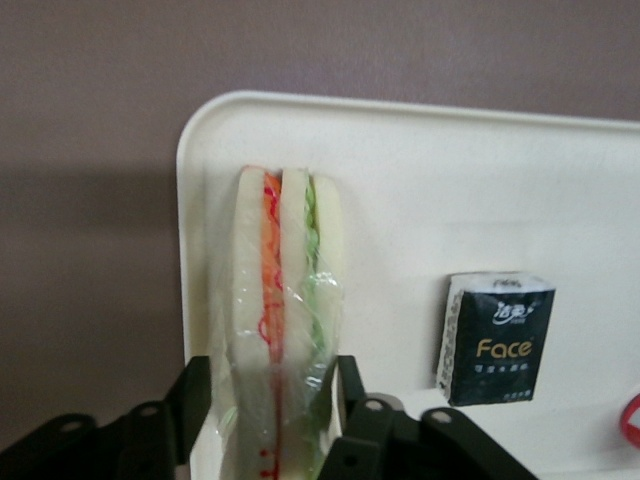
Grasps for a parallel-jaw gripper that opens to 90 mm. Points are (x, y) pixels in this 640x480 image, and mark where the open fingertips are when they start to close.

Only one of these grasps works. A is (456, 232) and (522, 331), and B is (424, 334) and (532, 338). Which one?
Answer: B

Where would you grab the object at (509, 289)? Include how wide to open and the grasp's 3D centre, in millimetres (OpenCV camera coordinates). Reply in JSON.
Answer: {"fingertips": [[425, 286], [553, 282]], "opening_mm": 81, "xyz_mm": [99, 23, 227]}

